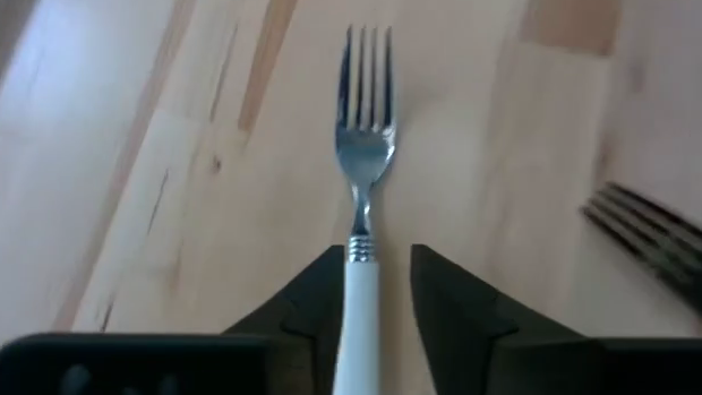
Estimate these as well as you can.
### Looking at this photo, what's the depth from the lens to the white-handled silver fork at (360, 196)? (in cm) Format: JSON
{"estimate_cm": 13.1}

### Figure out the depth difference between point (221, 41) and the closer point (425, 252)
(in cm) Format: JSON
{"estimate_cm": 5.5}

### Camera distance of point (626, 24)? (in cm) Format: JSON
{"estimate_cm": 14.7}

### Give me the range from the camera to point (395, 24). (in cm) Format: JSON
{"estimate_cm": 15.2}

